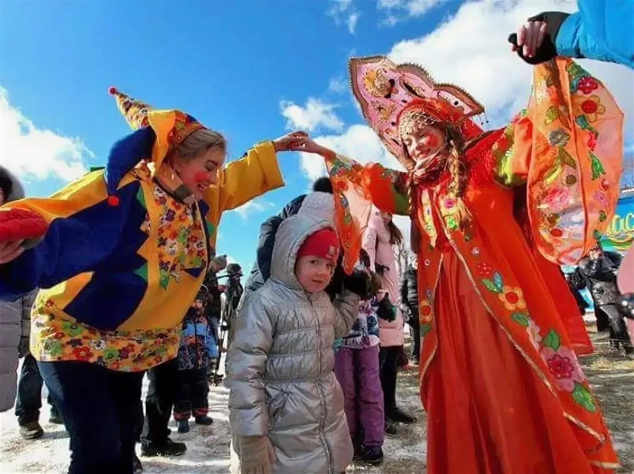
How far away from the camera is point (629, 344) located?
714 cm

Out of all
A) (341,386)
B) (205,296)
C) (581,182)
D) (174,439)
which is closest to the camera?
(581,182)

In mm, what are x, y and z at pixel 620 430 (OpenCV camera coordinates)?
(2334, 1492, 3537)

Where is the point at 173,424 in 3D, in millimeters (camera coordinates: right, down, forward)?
(-1332, 1745, 4277)

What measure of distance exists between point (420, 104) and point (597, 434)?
1578 millimetres

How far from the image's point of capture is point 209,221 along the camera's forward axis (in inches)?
82.3

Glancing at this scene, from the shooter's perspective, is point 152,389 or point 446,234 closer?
point 446,234

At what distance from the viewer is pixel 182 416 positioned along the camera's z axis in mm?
3840

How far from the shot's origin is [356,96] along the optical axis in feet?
8.31

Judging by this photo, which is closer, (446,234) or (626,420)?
(446,234)

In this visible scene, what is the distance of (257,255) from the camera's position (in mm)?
2377

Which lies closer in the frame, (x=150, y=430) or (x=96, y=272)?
(x=96, y=272)

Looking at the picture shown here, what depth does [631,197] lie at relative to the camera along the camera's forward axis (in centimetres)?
1077

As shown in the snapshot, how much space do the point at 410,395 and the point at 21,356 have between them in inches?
149

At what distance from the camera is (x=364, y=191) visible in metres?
2.29

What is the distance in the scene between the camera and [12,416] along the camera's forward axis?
4.36 metres

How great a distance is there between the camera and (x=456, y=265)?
1985 millimetres

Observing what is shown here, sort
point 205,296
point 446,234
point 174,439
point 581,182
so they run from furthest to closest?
1. point 205,296
2. point 174,439
3. point 446,234
4. point 581,182

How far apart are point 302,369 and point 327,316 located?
0.29m

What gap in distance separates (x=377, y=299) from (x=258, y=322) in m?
1.58

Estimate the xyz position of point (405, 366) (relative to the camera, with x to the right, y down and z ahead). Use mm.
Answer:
(1291, 1890, 6684)

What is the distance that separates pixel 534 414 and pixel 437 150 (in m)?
1.17

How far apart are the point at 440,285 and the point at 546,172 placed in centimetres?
67
